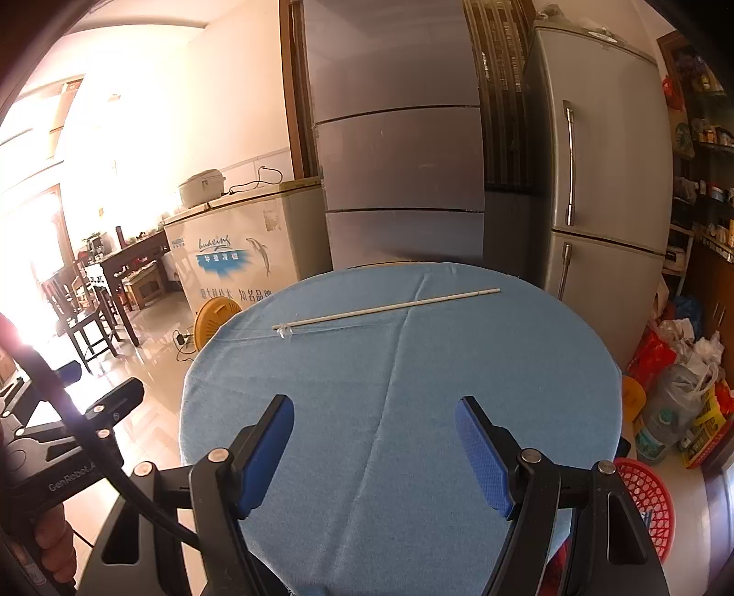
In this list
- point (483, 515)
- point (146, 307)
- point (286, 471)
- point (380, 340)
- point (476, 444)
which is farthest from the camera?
point (146, 307)

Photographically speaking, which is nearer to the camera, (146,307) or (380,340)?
(380,340)

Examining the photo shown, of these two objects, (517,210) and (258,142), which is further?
(258,142)

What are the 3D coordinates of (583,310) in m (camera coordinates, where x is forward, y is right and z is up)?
(0.815, 0.766, 0.047)

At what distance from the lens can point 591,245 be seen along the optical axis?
0.699m

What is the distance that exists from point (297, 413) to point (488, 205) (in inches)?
55.74

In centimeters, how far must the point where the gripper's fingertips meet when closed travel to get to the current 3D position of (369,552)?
22.3

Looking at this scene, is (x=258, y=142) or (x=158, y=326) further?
(x=158, y=326)

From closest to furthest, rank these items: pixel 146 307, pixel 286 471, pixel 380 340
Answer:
pixel 286 471, pixel 380 340, pixel 146 307

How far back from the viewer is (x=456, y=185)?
77.9 centimetres

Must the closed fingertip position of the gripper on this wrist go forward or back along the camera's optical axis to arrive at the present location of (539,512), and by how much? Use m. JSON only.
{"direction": "back", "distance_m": 0.077}

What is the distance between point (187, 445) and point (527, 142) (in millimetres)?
1802

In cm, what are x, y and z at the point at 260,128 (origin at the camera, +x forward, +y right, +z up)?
(151.8, -77.8, 136.6)

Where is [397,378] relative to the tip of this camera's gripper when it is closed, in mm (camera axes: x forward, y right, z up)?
(324, 41, -53)

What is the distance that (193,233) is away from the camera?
1.360 metres

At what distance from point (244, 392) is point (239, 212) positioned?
106.6 centimetres

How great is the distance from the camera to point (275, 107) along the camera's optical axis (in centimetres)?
140.9

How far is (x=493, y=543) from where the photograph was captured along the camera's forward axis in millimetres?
209

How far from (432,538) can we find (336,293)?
0.627 metres

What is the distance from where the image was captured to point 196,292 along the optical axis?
1.616 metres

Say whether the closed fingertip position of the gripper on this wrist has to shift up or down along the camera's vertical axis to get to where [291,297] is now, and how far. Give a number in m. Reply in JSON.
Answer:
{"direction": "up", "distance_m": 0.108}

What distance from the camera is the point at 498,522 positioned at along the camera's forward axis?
229mm

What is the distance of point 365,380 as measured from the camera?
1.495 feet

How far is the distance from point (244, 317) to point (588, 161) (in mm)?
1121

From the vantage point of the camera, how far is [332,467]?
0.321 metres

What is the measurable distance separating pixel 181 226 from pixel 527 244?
6.631 ft

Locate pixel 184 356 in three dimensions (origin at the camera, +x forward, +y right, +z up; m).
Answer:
(1.636, -1.300, -0.234)
